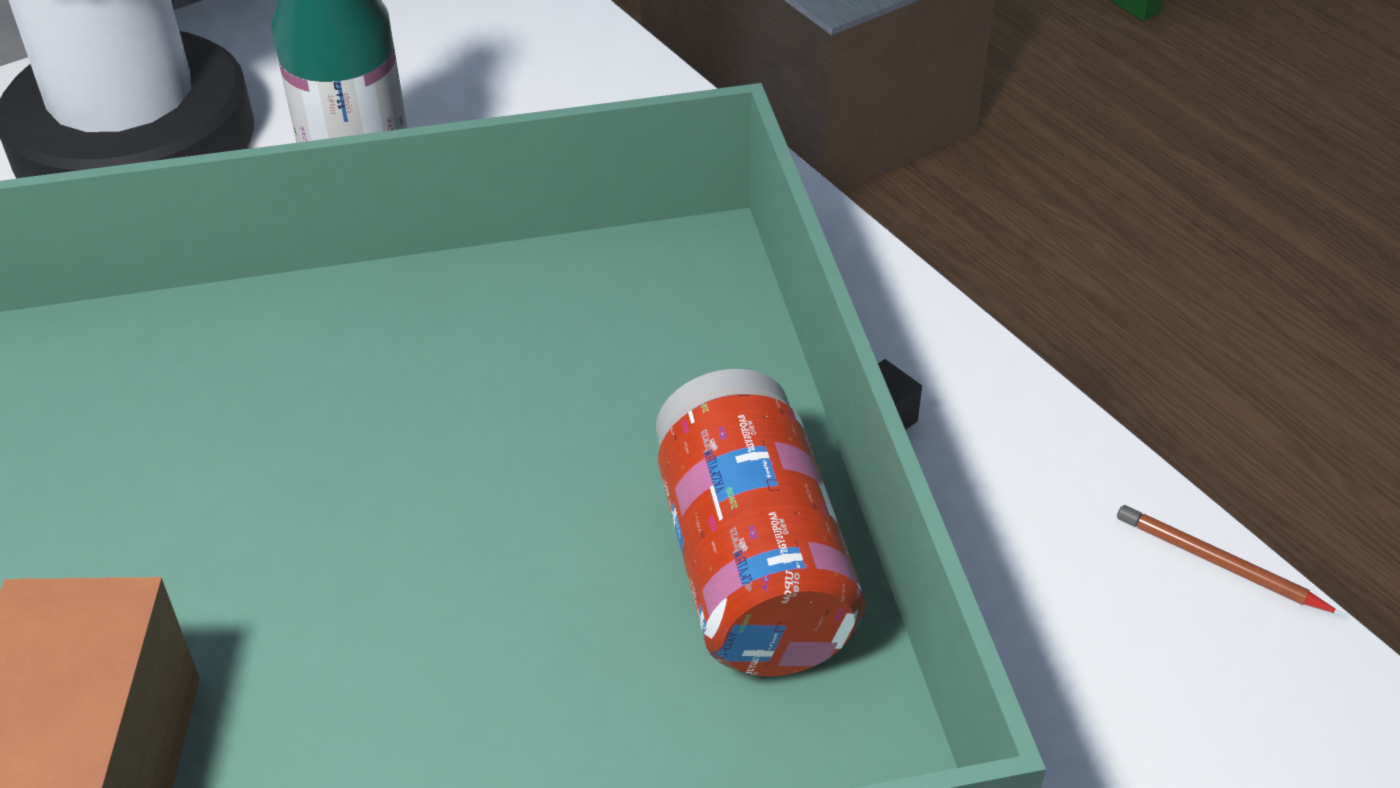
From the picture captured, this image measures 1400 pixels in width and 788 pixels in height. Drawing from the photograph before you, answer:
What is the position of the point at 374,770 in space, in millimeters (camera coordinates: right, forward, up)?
(-123, 623, -142)

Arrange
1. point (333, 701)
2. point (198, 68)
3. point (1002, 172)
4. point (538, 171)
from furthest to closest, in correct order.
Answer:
point (1002, 172), point (198, 68), point (538, 171), point (333, 701)

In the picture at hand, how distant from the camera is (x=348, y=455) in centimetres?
73.9

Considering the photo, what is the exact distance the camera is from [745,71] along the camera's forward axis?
1.893m

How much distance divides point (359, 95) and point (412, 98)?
15.1 centimetres

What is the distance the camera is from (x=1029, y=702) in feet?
2.120

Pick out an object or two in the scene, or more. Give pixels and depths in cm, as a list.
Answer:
- jar [755,526]: 62.5 cm

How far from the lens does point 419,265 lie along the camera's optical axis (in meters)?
0.831

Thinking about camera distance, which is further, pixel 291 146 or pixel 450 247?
pixel 450 247

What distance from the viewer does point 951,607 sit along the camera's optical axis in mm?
596

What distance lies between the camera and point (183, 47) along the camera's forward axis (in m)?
0.887

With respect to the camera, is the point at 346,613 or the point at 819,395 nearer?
the point at 346,613

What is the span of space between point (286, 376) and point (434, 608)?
0.161 m

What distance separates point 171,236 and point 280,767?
295 mm

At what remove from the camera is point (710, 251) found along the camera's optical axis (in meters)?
0.837

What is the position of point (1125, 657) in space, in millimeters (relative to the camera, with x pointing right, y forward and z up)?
(170, 661, -105)

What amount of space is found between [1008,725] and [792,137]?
1.374 metres

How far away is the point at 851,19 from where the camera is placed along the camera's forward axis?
1.727 meters
